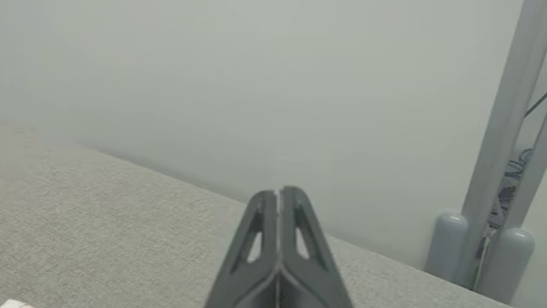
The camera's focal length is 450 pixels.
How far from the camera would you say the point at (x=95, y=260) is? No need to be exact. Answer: 33 centimetres.
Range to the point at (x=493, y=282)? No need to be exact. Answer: 56 centimetres.
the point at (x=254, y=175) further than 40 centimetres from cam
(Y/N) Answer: Y.
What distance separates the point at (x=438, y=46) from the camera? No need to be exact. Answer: 47 centimetres.
